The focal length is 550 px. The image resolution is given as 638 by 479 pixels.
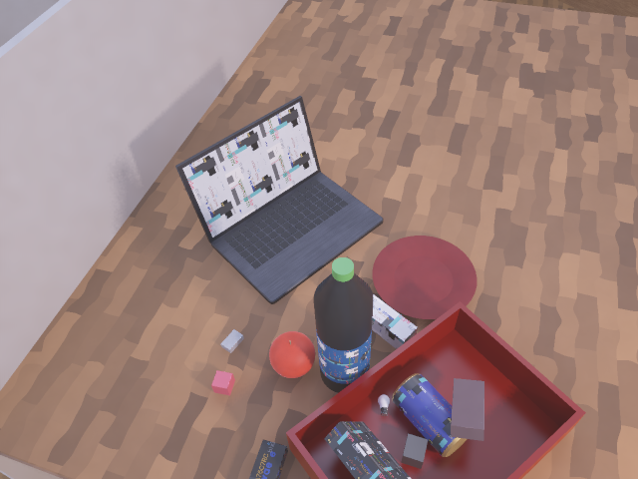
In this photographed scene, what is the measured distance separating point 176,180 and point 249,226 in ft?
0.833

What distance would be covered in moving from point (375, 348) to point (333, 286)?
294 millimetres

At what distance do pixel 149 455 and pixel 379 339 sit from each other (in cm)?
44.2

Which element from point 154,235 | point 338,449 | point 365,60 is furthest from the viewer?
point 365,60

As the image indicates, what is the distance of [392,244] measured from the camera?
3.726 feet

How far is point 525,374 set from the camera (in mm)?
899

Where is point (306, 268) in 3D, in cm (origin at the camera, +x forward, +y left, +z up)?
(111.2, 2.5, -6.0)

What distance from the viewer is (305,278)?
1101 mm

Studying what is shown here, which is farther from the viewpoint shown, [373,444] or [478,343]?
[478,343]

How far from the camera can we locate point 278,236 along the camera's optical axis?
1.172 metres

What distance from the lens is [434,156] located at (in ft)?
4.362

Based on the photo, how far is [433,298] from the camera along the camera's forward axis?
3.486 feet

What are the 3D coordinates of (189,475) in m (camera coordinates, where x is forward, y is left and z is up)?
(0.874, 0.207, -0.378)

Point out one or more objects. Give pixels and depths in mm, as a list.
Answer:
- can (428, 412): 855 mm
- block (468, 409): 828 mm
- plate (424, 276): 1097 mm
- laptop (273, 203): 1236 mm

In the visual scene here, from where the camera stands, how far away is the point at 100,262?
116.2cm

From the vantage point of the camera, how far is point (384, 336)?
3.302ft

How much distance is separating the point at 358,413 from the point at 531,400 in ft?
0.967

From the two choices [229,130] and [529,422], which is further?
[229,130]
